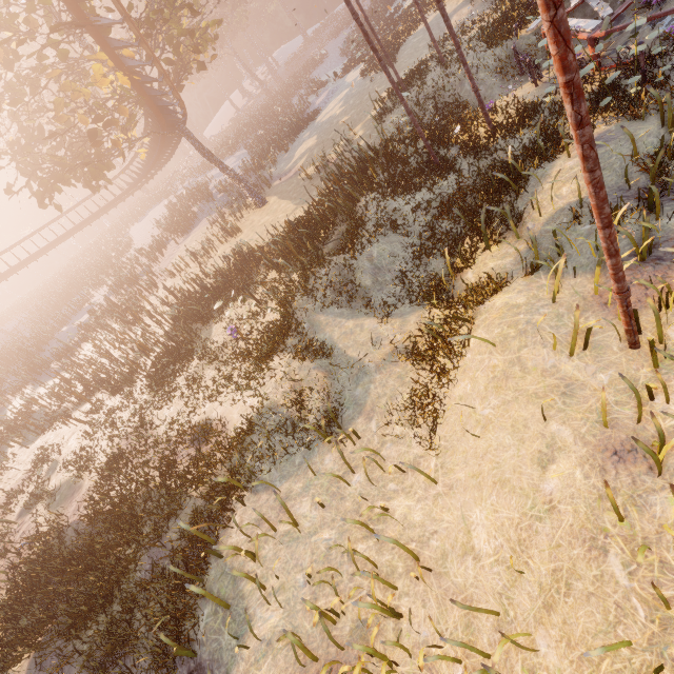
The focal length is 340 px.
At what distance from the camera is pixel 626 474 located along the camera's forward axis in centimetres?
447

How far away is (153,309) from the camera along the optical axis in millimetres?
19734

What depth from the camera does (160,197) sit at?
44.3 metres

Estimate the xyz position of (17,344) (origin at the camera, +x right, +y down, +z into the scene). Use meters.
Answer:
(-27.24, 0.67, 28.72)

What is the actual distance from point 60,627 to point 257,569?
19.7 ft

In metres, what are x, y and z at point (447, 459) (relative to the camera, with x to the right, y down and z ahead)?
(2.24, 2.49, 6.85)

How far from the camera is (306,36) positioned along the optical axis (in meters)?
76.3

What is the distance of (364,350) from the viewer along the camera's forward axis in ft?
32.3

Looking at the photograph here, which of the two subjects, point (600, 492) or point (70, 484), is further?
point (70, 484)

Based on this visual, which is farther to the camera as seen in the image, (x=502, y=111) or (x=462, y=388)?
(x=502, y=111)

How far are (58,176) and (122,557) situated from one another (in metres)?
18.0

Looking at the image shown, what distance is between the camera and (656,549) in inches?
157

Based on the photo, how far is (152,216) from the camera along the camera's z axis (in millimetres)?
42219

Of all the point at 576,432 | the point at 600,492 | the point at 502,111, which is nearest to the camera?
the point at 600,492

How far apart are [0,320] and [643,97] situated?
2692 inches

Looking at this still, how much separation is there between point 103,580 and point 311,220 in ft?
47.7

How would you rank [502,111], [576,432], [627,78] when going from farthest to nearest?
[502,111] → [627,78] → [576,432]

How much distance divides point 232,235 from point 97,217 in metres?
20.6

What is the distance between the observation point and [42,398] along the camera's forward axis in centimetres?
1947

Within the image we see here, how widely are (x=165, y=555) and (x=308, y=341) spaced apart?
6.55 metres

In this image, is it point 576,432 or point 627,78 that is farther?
point 627,78

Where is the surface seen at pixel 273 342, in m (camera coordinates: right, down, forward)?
(-2.10, 0.19, 11.10)

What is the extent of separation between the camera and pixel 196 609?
6.87 meters
